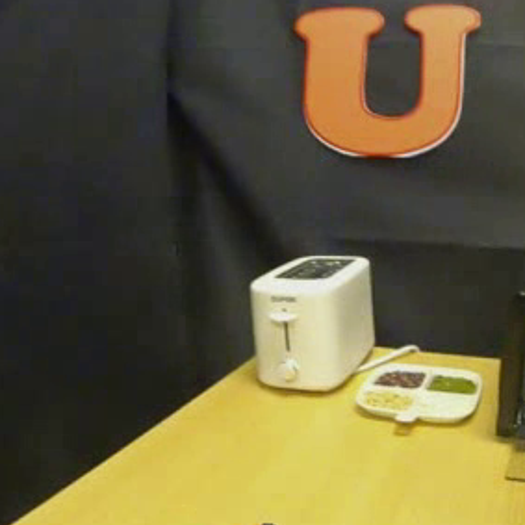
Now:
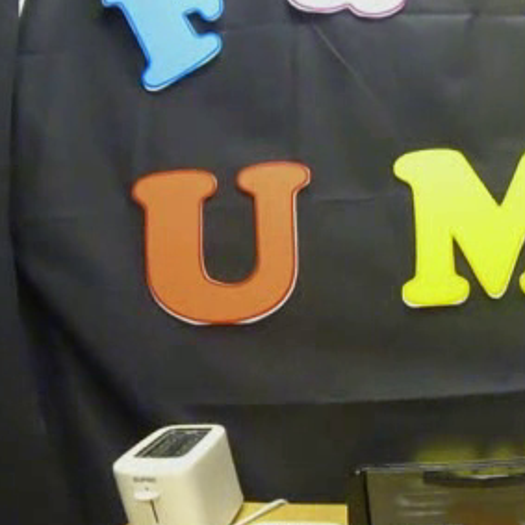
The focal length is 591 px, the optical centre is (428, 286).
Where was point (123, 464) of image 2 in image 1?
[261, 284]
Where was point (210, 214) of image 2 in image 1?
[375, 49]
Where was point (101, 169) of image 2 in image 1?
[263, 5]
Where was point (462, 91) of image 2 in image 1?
out of view
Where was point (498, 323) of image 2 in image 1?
out of view
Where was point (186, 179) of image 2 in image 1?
[352, 16]
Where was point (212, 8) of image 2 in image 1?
out of view
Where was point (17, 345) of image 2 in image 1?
[158, 174]
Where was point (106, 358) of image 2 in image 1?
[251, 185]
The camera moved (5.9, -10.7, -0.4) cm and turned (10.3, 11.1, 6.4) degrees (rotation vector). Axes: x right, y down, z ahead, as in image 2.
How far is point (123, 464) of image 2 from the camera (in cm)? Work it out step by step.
Match in image 1: (261, 284)
Lens distortion: too large to triangulate
Depth by eye ≈ 64.3 cm
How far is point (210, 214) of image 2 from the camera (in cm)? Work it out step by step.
Match in image 1: (375, 49)
Lens distortion: too large to triangulate
Depth by eye ≈ 91.5 cm
